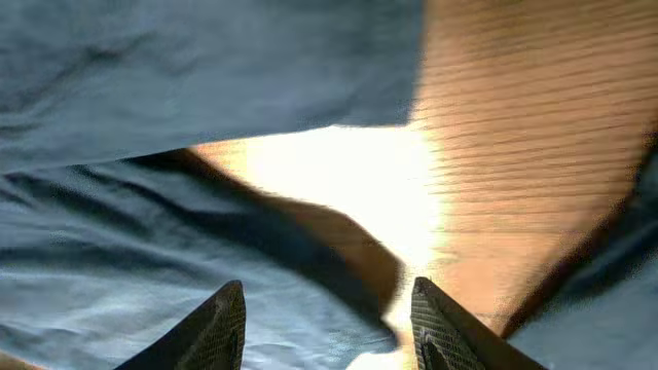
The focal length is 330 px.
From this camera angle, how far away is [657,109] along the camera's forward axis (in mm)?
134

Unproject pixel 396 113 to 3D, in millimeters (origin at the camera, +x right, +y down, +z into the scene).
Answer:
(33, -33, 155)

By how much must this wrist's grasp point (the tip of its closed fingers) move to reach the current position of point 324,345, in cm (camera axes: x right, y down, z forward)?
(-0.1, 8.6, 15.3)

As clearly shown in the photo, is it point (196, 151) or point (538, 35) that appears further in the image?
point (196, 151)

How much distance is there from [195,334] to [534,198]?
6.47 inches

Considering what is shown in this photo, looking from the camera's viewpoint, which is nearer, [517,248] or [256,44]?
[256,44]

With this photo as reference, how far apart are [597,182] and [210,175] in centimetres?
19.9

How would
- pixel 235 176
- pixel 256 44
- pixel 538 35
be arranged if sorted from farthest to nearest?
pixel 235 176
pixel 256 44
pixel 538 35

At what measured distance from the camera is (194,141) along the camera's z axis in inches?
7.17

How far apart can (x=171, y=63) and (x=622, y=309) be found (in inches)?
10.30

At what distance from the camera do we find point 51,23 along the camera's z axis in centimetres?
16.1

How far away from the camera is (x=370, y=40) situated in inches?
5.55

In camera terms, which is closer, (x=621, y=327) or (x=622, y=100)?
(x=622, y=100)

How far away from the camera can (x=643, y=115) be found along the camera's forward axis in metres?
0.14

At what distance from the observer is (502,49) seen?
0.438 feet

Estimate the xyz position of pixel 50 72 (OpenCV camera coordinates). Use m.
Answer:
(-0.146, -0.059, 0.175)

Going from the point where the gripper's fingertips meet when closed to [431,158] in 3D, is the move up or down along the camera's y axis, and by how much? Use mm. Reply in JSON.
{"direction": "up", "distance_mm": 47}

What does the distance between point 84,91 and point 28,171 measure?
0.07 metres

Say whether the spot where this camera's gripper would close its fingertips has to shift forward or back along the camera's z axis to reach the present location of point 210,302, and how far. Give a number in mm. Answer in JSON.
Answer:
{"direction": "back", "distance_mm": 18}

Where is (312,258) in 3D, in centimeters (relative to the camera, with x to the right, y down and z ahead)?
(-0.9, 4.7, 20.7)

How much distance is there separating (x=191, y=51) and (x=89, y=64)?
5.9 cm

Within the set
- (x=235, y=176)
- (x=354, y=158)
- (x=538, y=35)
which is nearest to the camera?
(x=538, y=35)

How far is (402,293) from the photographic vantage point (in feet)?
0.71

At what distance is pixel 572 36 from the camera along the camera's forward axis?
0.13 m

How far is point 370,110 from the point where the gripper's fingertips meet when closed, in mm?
95

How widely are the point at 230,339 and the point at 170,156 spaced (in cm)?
14.0

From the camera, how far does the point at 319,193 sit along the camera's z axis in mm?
187
